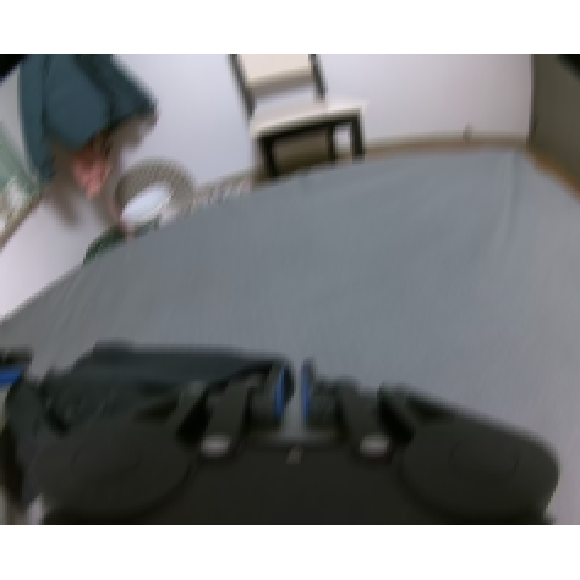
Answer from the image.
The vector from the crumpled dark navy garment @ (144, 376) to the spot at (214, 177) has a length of 139.5 cm.
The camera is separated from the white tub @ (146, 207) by 94.2 cm.
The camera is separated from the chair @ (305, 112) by 80.5 cm.
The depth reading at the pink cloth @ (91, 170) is 79.3 cm.
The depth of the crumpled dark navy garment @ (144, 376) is 14.2 cm.
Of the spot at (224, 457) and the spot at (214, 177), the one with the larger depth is the spot at (214, 177).
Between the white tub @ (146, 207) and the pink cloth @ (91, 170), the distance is 33.5 cm.
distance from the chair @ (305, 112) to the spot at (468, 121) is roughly 127.3 cm
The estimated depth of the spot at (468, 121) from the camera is 120.4 cm.
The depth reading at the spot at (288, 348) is 16.8 cm.
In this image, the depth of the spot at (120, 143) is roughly 95.9 cm.
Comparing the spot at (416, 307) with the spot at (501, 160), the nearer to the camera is the spot at (416, 307).
